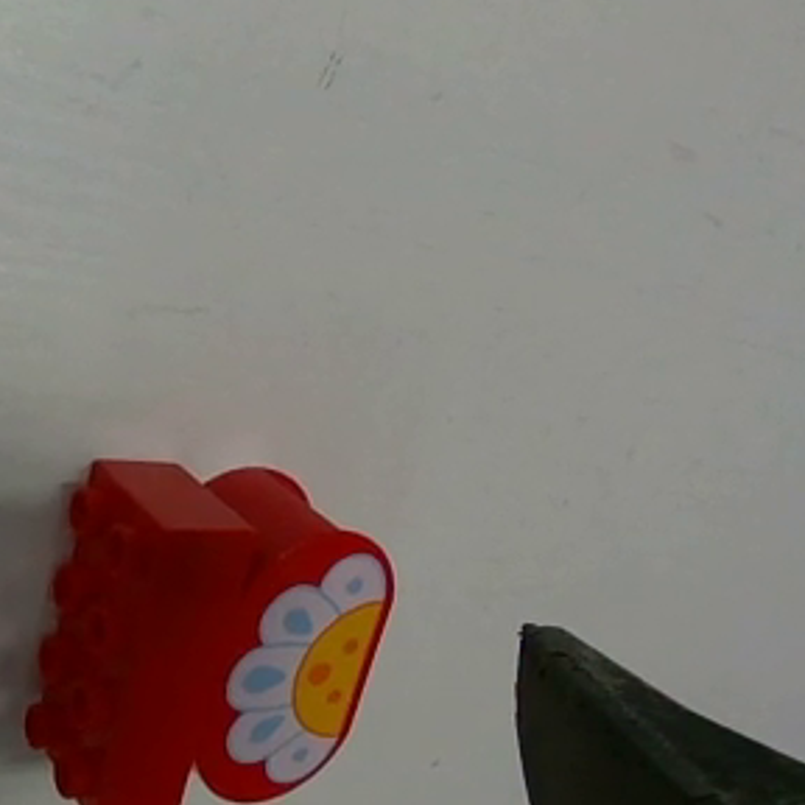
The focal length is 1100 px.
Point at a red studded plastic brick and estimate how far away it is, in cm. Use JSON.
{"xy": [219, 613], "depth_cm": 20.1}
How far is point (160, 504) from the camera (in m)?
0.198
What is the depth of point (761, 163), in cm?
27.2
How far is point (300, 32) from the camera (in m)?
0.194
